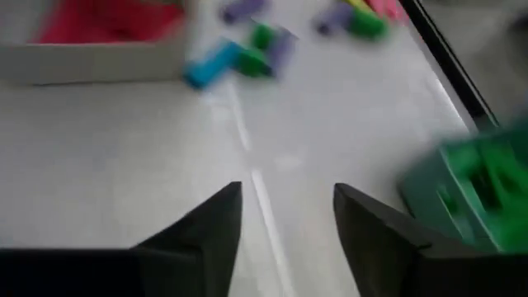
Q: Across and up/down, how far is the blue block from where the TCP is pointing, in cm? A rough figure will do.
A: Roughly 8cm left and 3cm up.
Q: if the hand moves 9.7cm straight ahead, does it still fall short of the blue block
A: Yes.
